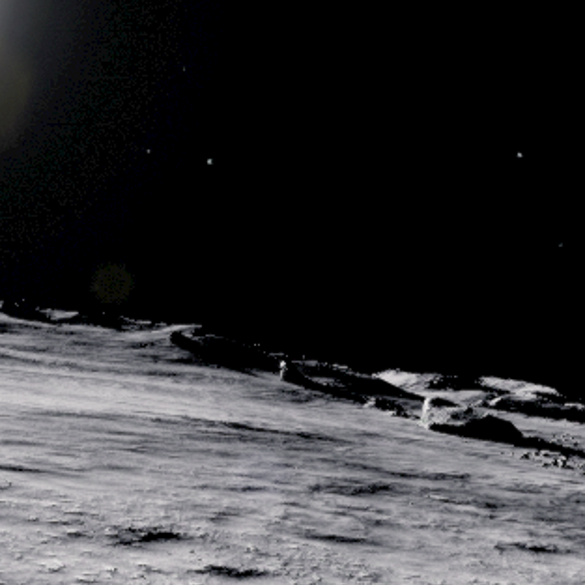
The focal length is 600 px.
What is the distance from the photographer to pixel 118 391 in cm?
2825

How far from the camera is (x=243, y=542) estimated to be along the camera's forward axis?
5.80 metres

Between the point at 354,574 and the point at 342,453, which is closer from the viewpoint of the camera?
the point at 354,574

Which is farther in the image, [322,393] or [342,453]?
[322,393]

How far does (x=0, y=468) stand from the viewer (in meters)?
7.29

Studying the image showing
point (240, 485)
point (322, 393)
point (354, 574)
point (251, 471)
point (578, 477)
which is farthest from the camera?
point (322, 393)

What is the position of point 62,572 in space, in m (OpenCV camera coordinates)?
(-1.63, 2.02, 3.84)

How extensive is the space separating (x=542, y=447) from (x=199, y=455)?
3475 cm

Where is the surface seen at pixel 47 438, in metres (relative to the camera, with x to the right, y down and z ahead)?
(-4.89, 2.94, 11.00)

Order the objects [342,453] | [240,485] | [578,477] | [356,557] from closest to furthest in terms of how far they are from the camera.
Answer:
[356,557] < [240,485] < [342,453] < [578,477]

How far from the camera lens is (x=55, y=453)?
30.7 ft

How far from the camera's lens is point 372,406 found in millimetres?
58815

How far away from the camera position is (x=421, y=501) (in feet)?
37.7

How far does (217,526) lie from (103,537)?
5.35 feet

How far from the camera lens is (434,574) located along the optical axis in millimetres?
6045

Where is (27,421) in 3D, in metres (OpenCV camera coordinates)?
(-6.32, 3.11, 13.08)

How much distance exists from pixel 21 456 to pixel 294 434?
1388 centimetres

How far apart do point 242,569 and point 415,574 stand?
1.94 metres

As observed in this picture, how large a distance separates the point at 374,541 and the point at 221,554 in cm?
257

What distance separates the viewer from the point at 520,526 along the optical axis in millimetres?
10698

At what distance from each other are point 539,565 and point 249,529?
3632mm

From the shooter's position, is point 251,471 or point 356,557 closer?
point 356,557

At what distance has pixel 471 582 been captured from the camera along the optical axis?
19.8 ft
